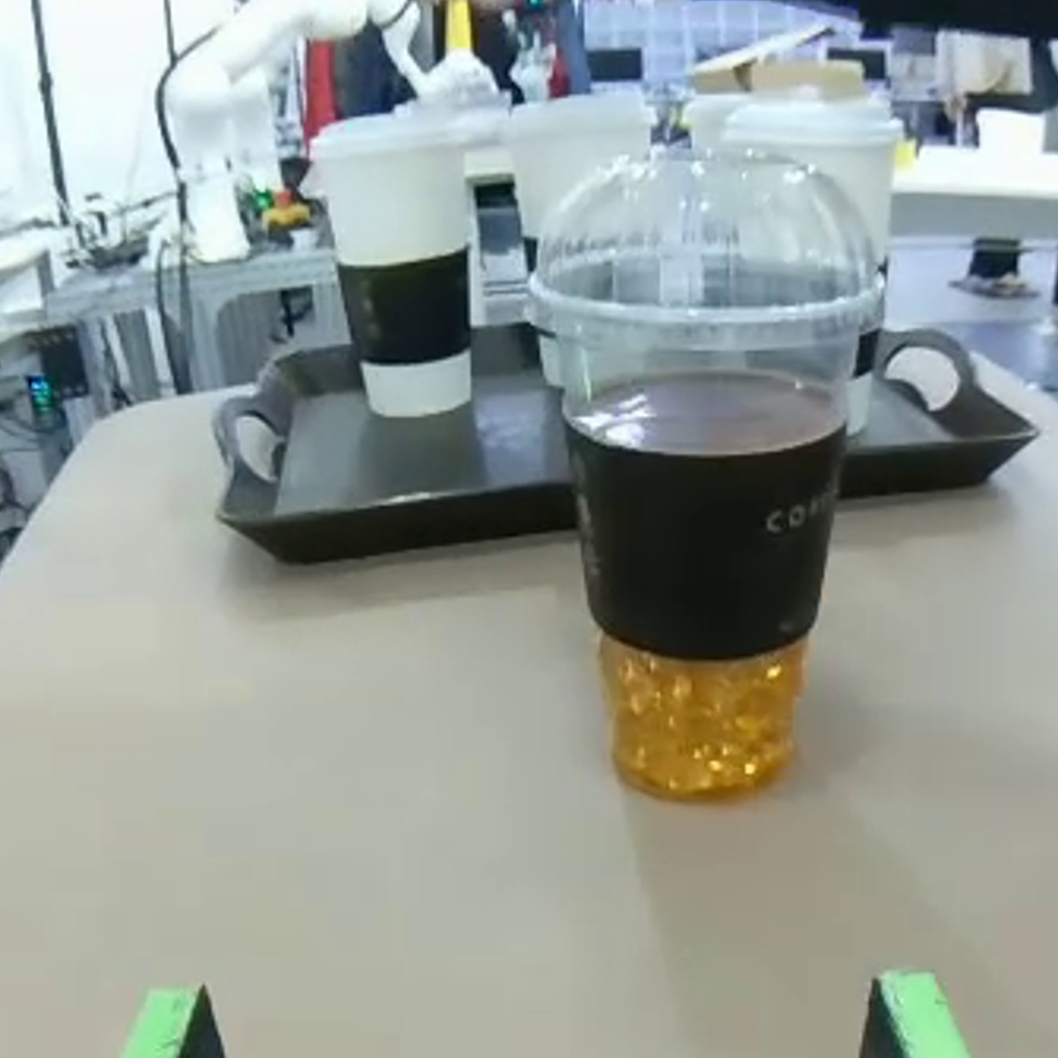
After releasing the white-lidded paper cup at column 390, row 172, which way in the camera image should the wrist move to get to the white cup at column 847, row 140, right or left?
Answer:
right
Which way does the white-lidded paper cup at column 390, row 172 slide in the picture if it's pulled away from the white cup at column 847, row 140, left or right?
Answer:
left
